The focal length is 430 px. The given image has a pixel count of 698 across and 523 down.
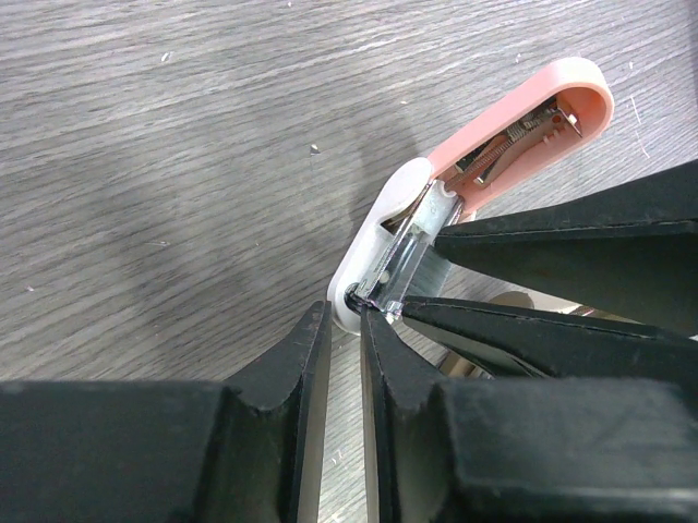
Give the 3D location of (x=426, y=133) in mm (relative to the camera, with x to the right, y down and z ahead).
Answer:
(32, -53, 175)

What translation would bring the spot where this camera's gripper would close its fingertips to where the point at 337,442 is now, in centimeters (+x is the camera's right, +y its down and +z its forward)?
(-0.2, 5.0, 0.8)

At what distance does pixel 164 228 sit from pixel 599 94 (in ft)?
0.428

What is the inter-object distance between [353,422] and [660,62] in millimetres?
277

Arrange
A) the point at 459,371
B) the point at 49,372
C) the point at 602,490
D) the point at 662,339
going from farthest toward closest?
the point at 459,371
the point at 49,372
the point at 662,339
the point at 602,490

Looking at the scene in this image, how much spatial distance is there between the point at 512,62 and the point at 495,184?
86 mm

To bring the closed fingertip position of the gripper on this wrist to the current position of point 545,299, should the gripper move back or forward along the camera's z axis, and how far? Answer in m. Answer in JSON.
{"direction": "forward", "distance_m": 0.021}

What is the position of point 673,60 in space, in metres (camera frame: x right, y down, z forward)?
(0.201, -0.126, 0.262)

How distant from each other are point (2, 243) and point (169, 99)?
0.061 m

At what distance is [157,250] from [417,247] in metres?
0.083

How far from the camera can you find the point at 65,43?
4.61 inches

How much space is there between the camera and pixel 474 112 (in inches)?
7.37

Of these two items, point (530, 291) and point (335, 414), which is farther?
point (530, 291)

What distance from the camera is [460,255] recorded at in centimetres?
12.5

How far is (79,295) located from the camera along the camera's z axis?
0.391 ft

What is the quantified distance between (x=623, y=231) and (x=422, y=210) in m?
0.073

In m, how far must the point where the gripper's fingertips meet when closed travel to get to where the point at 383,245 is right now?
0.028

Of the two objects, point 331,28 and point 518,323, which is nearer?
point 518,323

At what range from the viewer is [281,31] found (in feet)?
0.479

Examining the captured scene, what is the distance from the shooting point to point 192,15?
132mm

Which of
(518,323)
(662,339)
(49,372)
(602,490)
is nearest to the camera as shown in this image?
(602,490)

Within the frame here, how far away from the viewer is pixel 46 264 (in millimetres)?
116

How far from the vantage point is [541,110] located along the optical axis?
0.411 feet

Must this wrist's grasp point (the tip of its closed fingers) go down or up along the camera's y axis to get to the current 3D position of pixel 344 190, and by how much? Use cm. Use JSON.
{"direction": "up", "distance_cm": 4.4}

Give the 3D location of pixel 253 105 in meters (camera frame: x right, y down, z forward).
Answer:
(-0.032, -0.053, 0.142)

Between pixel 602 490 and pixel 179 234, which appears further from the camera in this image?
pixel 179 234

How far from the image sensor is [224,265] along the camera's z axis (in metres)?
0.138
